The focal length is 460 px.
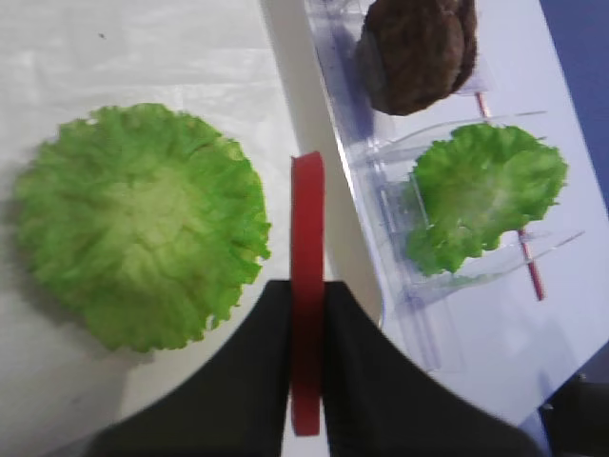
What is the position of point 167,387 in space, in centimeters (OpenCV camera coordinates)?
(-6.6, 8.6, 22.5)

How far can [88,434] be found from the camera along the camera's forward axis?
0.20 metres

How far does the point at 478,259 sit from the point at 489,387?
0.329 feet

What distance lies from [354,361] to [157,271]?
155 millimetres

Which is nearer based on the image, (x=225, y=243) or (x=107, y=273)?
(x=107, y=273)

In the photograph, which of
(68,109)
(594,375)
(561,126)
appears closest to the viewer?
(68,109)

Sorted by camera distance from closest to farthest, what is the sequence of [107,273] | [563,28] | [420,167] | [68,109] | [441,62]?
1. [107,273]
2. [68,109]
3. [441,62]
4. [420,167]
5. [563,28]

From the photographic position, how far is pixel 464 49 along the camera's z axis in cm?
29.3

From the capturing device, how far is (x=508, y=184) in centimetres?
31.1

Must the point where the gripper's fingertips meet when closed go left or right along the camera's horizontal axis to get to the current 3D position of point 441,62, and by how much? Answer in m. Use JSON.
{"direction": "right", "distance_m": 0.080}

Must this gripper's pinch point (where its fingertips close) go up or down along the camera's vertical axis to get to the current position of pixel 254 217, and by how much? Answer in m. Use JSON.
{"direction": "up", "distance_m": 0.022}

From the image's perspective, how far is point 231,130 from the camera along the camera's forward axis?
0.28 m

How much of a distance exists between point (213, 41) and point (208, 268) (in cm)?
14.2

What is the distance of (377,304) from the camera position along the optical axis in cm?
28.8

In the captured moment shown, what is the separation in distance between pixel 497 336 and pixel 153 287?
29.8 cm

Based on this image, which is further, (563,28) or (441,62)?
(563,28)

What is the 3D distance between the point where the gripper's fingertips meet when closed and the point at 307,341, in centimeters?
1.3

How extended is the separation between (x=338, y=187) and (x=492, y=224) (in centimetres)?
11.7

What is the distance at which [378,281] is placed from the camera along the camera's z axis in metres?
0.29

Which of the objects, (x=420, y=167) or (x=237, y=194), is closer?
(x=237, y=194)

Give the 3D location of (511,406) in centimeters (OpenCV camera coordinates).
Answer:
(16.7, 16.1, 38.1)

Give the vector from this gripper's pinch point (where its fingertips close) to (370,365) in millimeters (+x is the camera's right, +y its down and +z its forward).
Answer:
(10, -2, -43)

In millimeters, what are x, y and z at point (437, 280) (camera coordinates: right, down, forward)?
(97, 55, 346)

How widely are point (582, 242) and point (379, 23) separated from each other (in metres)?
0.35

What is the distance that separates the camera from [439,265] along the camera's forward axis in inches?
13.41

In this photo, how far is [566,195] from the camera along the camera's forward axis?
0.51m

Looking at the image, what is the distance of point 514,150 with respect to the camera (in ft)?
1.00
